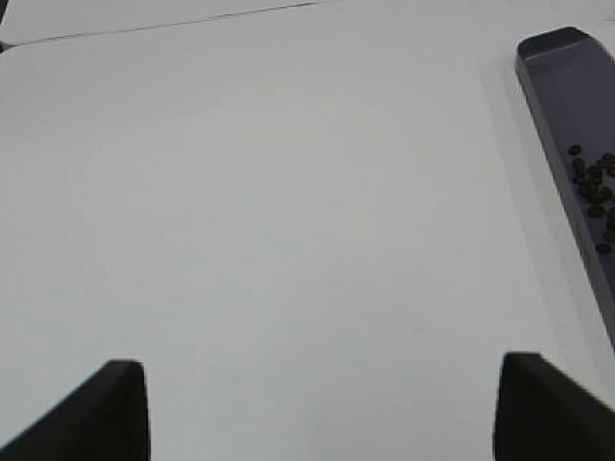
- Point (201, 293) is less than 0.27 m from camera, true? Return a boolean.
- false
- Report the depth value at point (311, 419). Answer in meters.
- About 0.385 m from the camera.
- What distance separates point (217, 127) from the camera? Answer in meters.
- It's about 0.559 m away.
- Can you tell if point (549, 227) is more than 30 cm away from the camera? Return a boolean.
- true
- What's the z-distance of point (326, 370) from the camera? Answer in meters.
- Roughly 0.406 m from the viewpoint.
